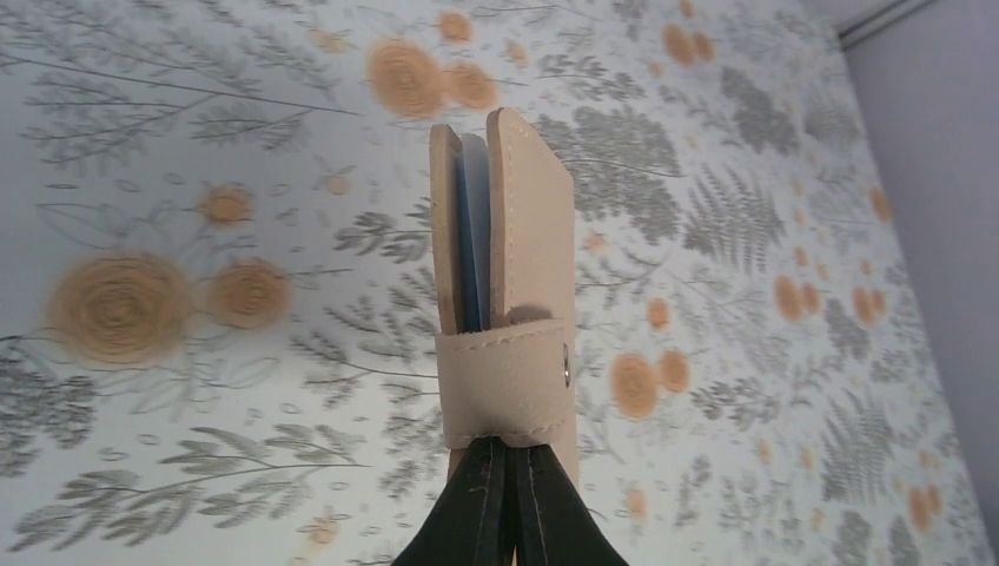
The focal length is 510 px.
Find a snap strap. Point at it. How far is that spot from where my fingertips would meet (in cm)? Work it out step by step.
Where the fingertips would meet: at (511, 466), depth ≈ 9.5 cm
Snap strap: at (504, 364), depth ≈ 8.7 cm
Forward = object depth − fingertip depth = 8.7 − 9.5 = -0.8 cm
Right of the fingertips ≈ -0.1 cm
Down from the fingertips ≈ -2.0 cm
Straight-line distance = √(forward² + right² + down²) = √((-0.8)² + (-0.1)² + (-2.0)²) = 2.2 cm
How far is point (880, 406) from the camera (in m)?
0.489
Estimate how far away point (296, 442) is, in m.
0.202
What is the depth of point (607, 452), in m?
0.289
